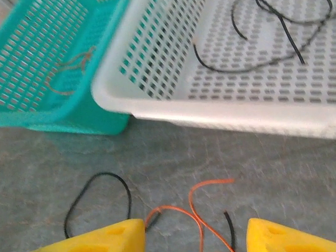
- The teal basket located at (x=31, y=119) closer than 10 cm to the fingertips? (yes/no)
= no
